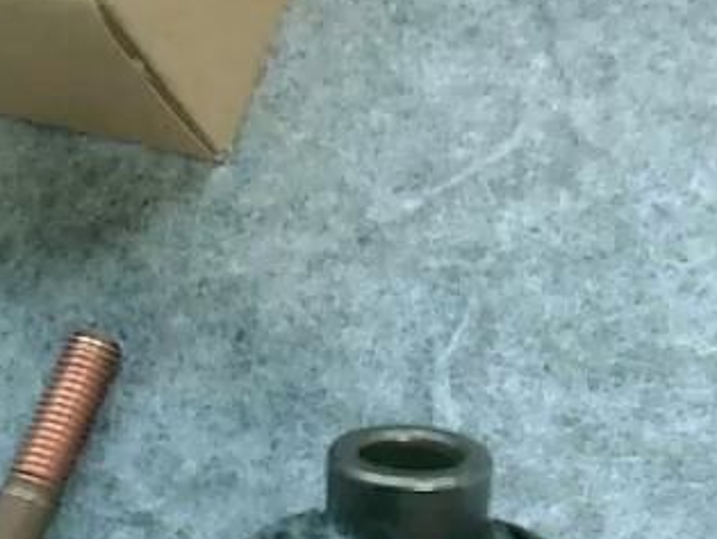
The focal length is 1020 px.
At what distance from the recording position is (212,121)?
0.18m

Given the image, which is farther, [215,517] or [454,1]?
[454,1]

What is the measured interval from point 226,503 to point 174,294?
39 mm

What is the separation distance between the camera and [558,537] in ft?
0.51

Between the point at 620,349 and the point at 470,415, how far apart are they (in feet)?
0.09

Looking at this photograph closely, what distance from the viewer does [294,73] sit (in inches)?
7.74

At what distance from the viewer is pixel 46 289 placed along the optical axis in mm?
194

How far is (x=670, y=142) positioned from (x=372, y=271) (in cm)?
5.6

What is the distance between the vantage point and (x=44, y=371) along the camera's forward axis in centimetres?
18.8

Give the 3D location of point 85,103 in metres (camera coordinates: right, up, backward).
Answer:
(-0.046, 0.028, -0.184)

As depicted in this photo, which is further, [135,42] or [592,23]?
[592,23]

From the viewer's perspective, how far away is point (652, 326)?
164 millimetres

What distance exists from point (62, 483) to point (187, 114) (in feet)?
0.21

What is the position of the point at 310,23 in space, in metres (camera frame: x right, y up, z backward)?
(-0.009, 0.046, -0.199)

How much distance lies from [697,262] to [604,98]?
0.113ft

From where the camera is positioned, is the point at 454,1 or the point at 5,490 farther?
the point at 454,1

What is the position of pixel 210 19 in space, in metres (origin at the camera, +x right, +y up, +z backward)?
(-0.024, 0.041, -0.175)

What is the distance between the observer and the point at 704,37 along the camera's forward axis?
0.18 meters

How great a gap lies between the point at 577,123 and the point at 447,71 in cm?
2.6

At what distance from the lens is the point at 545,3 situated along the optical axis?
0.19 metres

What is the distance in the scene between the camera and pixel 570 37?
185 mm
